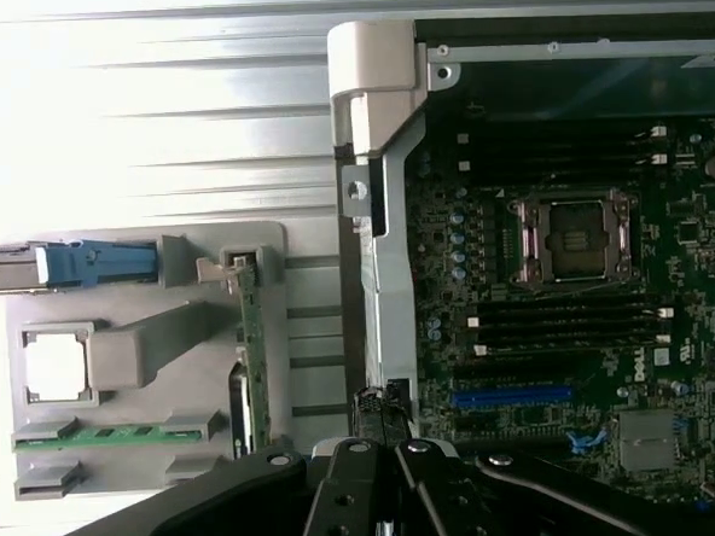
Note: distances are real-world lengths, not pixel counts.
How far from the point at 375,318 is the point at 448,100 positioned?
0.16m

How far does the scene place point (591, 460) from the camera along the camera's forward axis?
1.213 feet

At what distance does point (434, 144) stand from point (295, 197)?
114 millimetres

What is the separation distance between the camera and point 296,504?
0.10m

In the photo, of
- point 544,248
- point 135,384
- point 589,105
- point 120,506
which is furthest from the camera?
point 120,506

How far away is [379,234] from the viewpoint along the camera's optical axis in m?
0.23

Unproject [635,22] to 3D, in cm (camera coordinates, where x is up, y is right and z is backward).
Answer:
(11.0, 12.4, -20.9)

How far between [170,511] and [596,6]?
1.460 feet

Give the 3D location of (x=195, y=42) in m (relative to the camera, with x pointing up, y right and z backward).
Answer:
(0.176, -0.127, -0.368)

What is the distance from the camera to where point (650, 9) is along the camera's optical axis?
37.5 cm

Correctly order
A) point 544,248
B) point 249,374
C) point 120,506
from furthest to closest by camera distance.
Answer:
point 120,506
point 544,248
point 249,374

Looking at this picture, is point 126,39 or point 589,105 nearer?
point 589,105

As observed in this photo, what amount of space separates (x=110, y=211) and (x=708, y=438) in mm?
506

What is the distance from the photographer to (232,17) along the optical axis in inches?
14.48

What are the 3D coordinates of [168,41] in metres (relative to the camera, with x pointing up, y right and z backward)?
(0.177, -0.147, -0.368)

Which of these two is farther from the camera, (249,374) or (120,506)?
(120,506)

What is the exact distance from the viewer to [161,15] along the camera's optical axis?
0.37 metres

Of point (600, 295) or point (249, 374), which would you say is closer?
point (249, 374)

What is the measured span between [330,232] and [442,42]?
0.19 meters

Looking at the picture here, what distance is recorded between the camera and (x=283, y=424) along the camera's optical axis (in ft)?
1.24

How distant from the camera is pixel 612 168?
0.36 m

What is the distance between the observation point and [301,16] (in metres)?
0.37

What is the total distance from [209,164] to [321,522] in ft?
1.11
